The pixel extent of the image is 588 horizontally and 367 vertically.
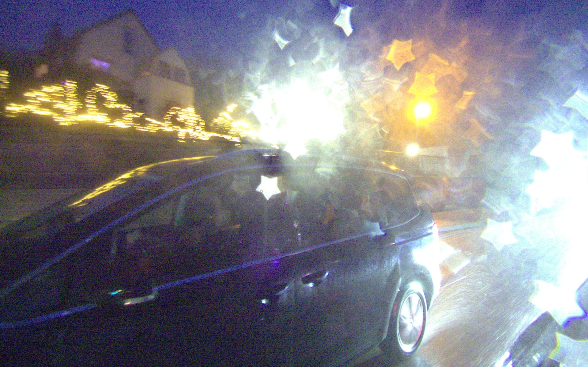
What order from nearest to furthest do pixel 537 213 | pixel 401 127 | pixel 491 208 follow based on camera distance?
pixel 537 213, pixel 491 208, pixel 401 127

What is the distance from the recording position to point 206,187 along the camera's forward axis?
156cm

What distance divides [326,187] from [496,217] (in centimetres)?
1205

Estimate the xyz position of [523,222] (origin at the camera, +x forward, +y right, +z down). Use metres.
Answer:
(11.54, 8.87, 1.54)

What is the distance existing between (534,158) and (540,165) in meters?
0.99

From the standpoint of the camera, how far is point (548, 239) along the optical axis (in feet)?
26.2

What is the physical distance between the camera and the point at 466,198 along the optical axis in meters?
17.1

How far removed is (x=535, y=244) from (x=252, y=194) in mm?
8279

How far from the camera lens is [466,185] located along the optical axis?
56.0ft

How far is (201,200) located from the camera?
295 centimetres

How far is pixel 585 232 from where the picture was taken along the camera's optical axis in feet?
30.2

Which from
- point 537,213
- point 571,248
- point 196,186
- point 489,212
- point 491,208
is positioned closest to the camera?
point 196,186

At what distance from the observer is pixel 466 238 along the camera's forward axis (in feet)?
26.9

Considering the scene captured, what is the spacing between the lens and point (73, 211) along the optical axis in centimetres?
235

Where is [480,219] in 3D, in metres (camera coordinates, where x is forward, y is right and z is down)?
(11.00, 6.87, 1.38)

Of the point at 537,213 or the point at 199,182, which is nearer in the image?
the point at 199,182

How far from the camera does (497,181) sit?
6875 centimetres

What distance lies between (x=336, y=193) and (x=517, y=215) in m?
14.1

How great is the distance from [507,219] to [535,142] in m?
36.8

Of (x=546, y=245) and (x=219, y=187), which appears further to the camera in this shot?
(x=546, y=245)

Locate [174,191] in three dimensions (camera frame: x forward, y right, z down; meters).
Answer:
(1.48, -0.56, 0.06)

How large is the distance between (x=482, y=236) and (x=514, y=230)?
1796 millimetres

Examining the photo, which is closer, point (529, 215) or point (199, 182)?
point (199, 182)
